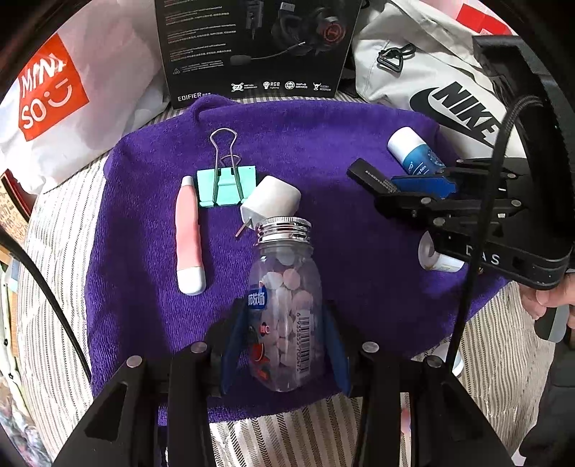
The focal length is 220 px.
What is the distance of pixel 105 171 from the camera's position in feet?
0.452

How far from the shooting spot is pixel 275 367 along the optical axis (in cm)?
8.5

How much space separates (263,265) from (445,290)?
148 mm

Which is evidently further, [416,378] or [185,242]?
[185,242]

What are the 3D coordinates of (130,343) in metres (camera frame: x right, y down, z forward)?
(-0.083, 0.051, 0.090)

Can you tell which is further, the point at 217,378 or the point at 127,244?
the point at 127,244

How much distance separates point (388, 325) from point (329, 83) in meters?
0.279

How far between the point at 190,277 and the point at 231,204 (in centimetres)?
6.1

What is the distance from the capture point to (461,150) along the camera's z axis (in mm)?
192

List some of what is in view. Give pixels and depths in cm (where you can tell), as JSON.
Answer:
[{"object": "white nike bag", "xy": [442, 89]}, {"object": "clear pill bottle", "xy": [285, 308]}, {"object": "striped bed", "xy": [60, 259]}, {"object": "teal binder clip", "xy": [226, 185], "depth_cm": 14.4}, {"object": "black headset box", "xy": [251, 47]}, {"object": "white charger plug", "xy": [271, 202], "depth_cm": 12.7}]

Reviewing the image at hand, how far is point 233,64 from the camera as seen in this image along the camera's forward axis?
0.569 ft

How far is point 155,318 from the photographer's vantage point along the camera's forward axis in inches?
4.54

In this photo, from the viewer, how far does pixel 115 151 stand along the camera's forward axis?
0.129 m

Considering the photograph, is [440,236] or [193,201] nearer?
[440,236]

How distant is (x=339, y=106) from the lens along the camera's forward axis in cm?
17.4

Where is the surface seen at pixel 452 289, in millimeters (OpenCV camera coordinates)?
(140, 34, 143)

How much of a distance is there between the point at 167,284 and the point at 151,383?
0.254 feet

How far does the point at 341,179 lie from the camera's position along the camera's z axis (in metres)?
0.173
